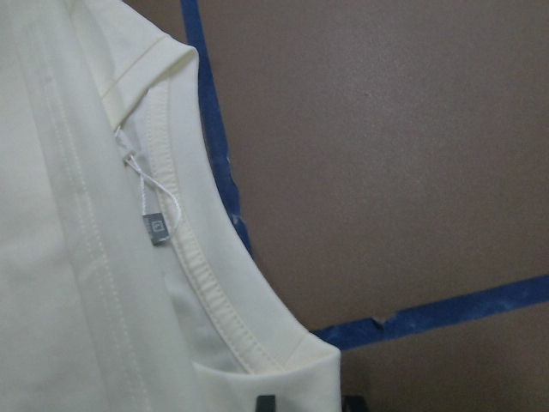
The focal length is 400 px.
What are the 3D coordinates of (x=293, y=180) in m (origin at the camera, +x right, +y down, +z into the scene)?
(0.009, -0.011, 0.187)

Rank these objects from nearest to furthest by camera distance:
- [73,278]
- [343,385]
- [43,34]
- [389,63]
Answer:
[343,385] < [73,278] < [389,63] < [43,34]

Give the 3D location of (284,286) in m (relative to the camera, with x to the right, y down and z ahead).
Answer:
(0.004, 0.035, 0.171)

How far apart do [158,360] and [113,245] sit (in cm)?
5.4

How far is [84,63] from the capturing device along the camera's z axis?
0.222 metres

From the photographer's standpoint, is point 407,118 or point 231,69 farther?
point 231,69

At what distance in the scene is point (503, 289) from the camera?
0.159 meters

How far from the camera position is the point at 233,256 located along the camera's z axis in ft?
0.578

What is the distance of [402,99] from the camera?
196 millimetres

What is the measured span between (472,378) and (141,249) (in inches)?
5.65

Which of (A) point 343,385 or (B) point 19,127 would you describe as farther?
(B) point 19,127

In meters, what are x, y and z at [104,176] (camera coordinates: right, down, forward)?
(-0.081, -0.013, 0.188)

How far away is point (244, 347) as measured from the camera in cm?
16.3

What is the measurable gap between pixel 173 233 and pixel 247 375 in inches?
2.80

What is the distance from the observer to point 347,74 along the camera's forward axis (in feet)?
0.672

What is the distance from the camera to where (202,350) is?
0.540 ft

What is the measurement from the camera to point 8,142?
21.7 centimetres

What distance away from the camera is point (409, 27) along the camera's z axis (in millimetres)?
210

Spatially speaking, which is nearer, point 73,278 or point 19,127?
point 73,278

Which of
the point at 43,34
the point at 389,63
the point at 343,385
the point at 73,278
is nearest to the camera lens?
the point at 343,385

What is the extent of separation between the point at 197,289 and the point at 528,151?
0.525 ft

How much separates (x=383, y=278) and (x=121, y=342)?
4.36 inches

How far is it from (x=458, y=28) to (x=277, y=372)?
19.0 centimetres
